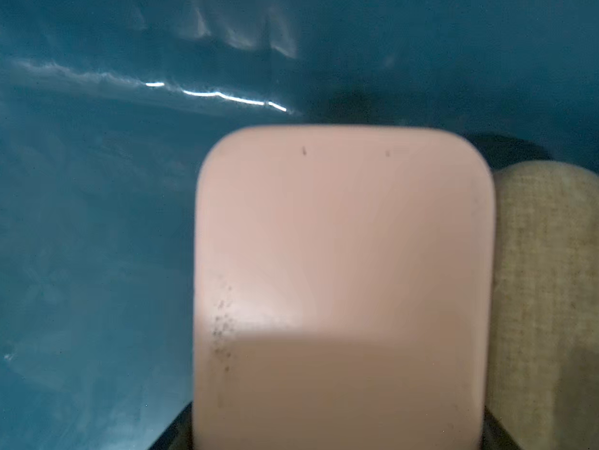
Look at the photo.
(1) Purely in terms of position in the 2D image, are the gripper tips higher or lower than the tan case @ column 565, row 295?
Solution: In the 2D image, the gripper tips appear lower than the tan case @ column 565, row 295.
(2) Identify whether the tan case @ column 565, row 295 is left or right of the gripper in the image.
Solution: Pretty sure it's right.
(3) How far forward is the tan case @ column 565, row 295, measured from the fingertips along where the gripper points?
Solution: About 0.8 in along the axis.
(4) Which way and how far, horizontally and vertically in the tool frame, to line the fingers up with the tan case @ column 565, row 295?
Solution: The gripper should go 3.0 in right and 1.1 in up.
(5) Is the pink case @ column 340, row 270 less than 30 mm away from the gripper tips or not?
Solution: no
